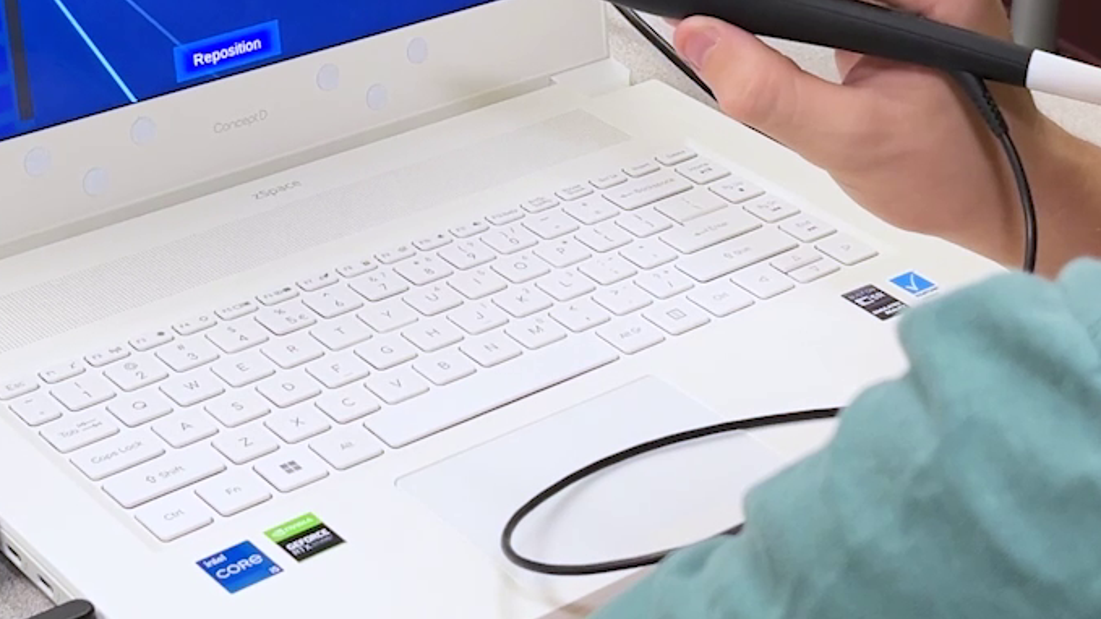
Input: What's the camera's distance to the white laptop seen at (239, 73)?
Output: Estimated at 1154mm.
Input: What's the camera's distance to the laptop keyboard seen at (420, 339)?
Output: Estimated at 1080mm.
